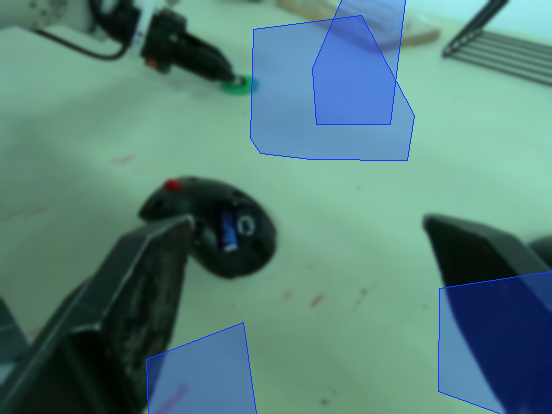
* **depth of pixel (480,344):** 0.08 meters.
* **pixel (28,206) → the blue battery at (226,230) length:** 0.18 meters.
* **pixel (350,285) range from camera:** 0.22 meters.
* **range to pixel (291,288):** 0.22 meters.
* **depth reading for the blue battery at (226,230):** 0.22 meters.
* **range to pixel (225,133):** 0.34 meters.
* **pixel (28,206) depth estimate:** 0.27 meters.
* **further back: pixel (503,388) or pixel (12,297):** Pixel (12,297).
